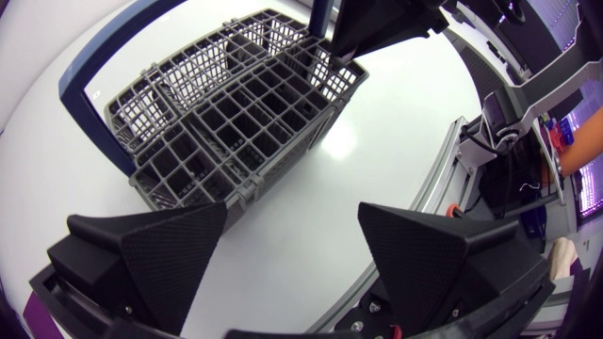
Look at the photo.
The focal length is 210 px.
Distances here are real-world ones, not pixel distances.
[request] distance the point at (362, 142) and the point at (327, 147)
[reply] 0.057 m
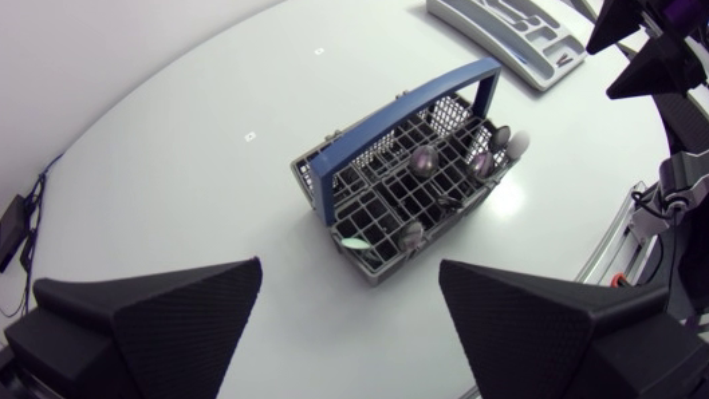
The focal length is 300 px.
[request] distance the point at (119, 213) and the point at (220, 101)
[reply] 0.294 m
